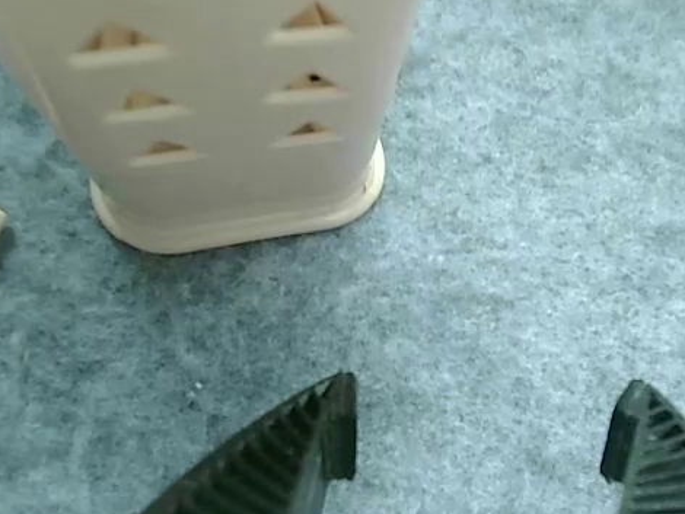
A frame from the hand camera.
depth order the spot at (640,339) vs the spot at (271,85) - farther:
spot at (640,339)
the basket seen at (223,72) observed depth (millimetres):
109
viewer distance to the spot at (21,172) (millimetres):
170
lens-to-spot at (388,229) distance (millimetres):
173
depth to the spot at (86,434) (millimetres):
151
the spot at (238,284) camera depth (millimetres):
165
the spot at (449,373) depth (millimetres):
162
